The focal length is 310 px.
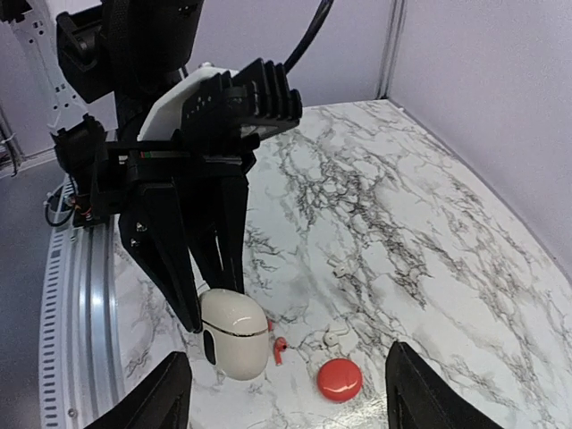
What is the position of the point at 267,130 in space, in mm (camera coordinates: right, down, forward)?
(-4, -34, 126)

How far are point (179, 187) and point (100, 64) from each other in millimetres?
131

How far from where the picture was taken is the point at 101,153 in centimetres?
13.8

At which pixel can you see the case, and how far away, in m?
[234, 332], 0.131 m

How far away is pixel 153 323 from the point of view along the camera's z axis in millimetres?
341

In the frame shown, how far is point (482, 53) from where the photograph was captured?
1.618 feet

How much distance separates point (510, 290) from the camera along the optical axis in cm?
37.4

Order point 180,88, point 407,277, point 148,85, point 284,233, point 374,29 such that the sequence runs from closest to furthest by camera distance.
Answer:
point 180,88
point 148,85
point 407,277
point 284,233
point 374,29

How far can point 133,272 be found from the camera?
39.2 centimetres

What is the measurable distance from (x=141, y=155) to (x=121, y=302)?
11.35 inches

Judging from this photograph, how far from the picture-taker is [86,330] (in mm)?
325

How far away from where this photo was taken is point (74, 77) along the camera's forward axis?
0.643 feet

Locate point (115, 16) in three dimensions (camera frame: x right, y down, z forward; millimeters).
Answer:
(-97, -117, 141)

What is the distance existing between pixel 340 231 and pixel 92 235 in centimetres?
39.4

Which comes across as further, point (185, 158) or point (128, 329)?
point (128, 329)

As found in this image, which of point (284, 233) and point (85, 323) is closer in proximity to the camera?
point (85, 323)

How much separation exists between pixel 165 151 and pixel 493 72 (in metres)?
0.66

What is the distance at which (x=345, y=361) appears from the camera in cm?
30.1
